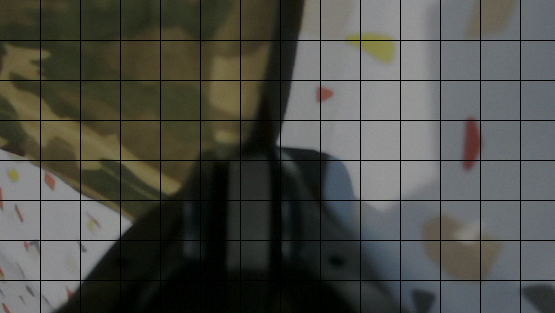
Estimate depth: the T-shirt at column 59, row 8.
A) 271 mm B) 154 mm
B
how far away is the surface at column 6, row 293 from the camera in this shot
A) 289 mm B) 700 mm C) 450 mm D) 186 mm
A
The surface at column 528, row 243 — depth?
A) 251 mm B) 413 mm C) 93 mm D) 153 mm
C
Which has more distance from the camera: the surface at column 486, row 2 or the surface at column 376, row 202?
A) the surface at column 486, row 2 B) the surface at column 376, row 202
B
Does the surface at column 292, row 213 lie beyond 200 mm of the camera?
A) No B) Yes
A
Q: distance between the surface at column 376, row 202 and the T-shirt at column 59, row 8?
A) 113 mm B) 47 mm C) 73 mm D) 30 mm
A
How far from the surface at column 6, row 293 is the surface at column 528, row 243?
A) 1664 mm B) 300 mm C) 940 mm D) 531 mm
B
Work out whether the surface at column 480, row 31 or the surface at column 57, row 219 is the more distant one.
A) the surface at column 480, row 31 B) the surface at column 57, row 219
B
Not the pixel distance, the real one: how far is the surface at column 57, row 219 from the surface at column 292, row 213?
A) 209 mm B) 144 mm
B
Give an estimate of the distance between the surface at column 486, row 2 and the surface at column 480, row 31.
5 mm
